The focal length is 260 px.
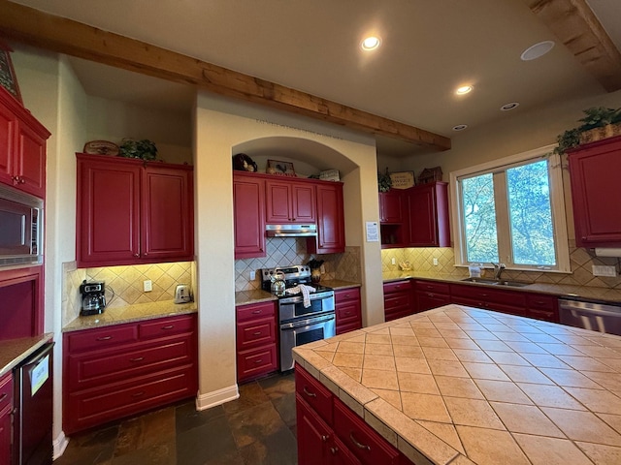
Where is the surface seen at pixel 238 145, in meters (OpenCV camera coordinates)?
(-0.78, -0.94, 2.77)

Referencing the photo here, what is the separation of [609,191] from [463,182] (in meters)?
1.72

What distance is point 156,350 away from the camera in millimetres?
2248

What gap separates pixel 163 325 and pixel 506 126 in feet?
15.4

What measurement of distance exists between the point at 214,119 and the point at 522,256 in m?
4.09

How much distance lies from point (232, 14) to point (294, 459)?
3065mm

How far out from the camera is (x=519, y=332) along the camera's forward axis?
1.50 meters

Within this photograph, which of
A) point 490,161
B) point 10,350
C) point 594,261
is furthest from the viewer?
point 490,161

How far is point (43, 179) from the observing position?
181 centimetres

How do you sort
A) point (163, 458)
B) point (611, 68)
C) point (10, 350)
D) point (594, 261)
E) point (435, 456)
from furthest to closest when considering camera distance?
point (594, 261)
point (611, 68)
point (163, 458)
point (10, 350)
point (435, 456)

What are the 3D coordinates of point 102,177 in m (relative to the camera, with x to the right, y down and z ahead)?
(-1.89, -0.50, 2.34)

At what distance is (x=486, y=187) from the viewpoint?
3756 mm

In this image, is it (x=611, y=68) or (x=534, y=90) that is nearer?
(x=611, y=68)

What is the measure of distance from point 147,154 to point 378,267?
3.07 metres

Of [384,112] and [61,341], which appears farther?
[384,112]

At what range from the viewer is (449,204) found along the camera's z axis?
13.6ft

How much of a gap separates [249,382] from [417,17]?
11.6 ft

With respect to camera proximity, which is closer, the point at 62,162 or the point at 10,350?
the point at 10,350

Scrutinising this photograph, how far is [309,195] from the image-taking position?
3.48m

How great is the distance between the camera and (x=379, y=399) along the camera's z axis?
0.92 m

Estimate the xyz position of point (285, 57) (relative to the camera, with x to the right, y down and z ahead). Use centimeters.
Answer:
(-21, -150, 220)

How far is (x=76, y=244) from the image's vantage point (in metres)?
2.21

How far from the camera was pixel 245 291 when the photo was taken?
326 cm
